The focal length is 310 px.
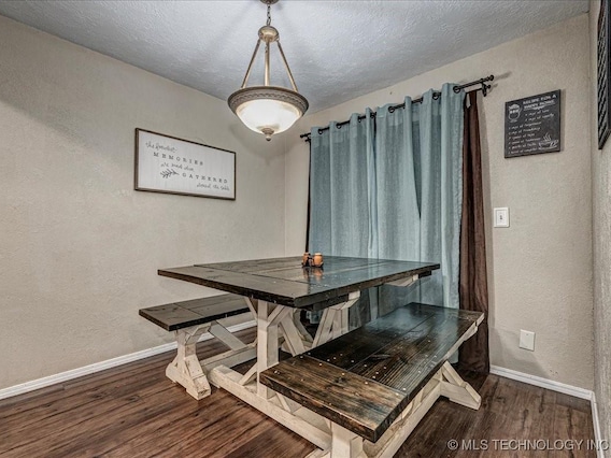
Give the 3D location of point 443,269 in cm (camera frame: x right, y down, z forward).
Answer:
(99, 29, 224)

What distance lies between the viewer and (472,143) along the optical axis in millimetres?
2172

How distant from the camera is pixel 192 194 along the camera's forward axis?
8.84 ft

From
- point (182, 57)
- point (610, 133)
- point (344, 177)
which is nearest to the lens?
point (610, 133)

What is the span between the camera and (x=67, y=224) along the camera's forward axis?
205 centimetres

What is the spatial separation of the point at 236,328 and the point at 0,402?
5.38 ft

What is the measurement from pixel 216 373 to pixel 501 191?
2218 mm

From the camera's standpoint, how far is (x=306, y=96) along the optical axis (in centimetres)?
293

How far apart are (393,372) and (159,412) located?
4.28 feet

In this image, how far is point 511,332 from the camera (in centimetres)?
208

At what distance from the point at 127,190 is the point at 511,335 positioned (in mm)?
2921

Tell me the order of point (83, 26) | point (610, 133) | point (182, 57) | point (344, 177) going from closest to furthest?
point (610, 133), point (83, 26), point (182, 57), point (344, 177)

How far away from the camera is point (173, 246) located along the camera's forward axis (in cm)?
259

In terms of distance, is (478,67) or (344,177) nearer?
(478,67)

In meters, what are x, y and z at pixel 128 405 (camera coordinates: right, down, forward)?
(-1.00, 1.00, 1.72)

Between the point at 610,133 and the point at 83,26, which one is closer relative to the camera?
the point at 610,133

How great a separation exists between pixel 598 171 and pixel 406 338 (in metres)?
1.20

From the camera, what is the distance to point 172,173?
2578 mm

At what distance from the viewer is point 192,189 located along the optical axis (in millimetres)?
2701

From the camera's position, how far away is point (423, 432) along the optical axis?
1.50 meters

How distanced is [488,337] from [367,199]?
53.6 inches

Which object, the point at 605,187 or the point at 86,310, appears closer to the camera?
the point at 605,187

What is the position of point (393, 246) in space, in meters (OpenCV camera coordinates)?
(0.71, 0.15, 2.53)
